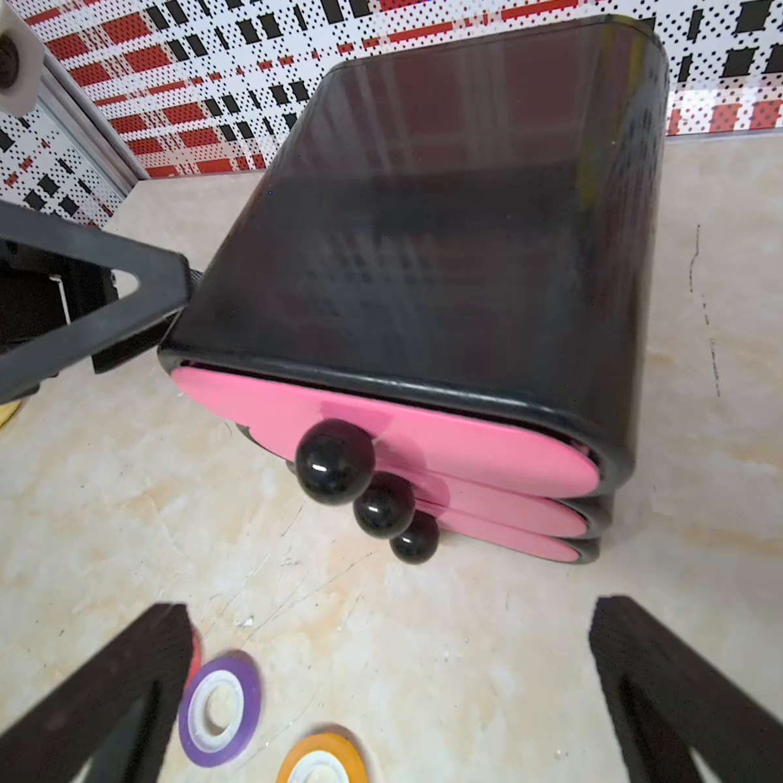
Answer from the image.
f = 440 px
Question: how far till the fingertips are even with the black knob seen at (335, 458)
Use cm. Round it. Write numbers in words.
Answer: six centimetres

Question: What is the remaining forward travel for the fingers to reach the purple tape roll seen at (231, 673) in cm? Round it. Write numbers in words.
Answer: twelve centimetres

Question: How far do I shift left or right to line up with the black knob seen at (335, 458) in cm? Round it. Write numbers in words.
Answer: left by two centimetres

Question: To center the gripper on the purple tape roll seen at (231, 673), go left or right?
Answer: left

